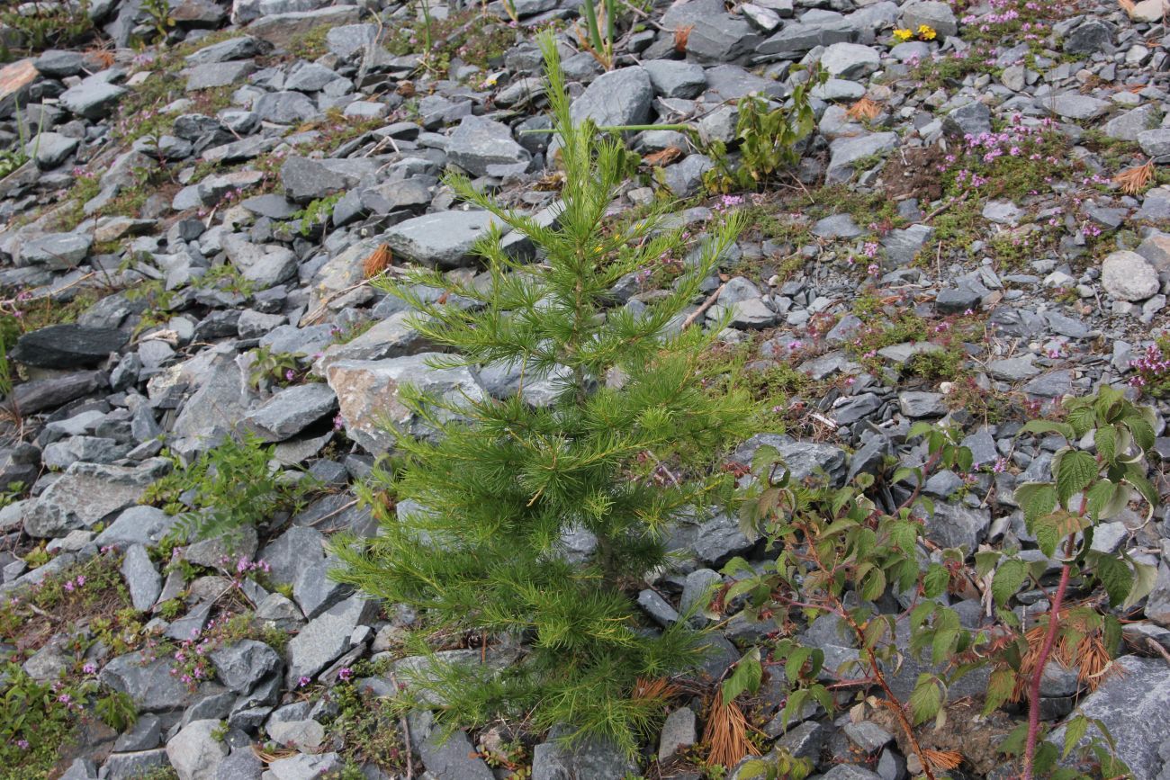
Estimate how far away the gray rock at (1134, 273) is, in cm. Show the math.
Endpoints: (1100, 276), (1159, 276)
Physical size ≈ 26.5 cm
Size in pixels = 1159 - 1100 = 59 px
Focal length ≈ 910 px
Distance = focal length · physical size / size in pixels = 910 · 26.5 / 59 = 408.7 cm
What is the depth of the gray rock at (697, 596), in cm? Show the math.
Endpoints: (708, 568), (696, 626)
Physical size ≈ 22.1 cm
Size in pixels = √((708 - 696)² + (626 - 568)²) = 59 px
Distance = focal length · physical size / size in pixels = 910 · 22.1 / 59 = 340.9 cm
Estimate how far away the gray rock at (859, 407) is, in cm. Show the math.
Endpoints: (833, 420), (879, 397)
Physical size ≈ 22.2 cm
Size in pixels = √((879 - 833)² + (420 - 397)²) = 51 px
Distance = focal length · physical size / size in pixels = 910 · 22.2 / 51 = 396.1 cm
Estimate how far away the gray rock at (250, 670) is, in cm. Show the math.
Endpoints: (220, 682), (270, 646)
Physical size ≈ 24.6 cm
Size in pixels = √((270 - 220)² + (682 - 646)²) = 62 px
Distance = focal length · physical size / size in pixels = 910 · 24.6 / 62 = 361.1 cm
